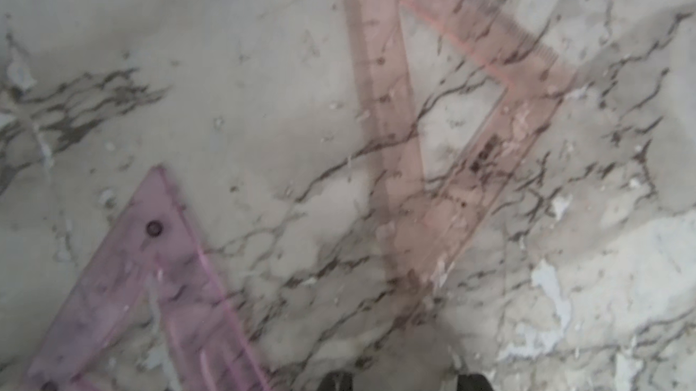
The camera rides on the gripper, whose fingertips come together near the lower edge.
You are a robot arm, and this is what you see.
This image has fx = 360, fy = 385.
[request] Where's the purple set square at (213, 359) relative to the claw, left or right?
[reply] Left
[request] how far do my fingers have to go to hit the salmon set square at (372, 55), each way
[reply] Left by 0.8 cm / up by 7.4 cm / forward by 4.3 cm
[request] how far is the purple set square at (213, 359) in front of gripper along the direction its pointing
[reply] 0.6 cm
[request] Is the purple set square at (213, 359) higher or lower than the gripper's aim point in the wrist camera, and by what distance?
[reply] Up by 0.4 cm
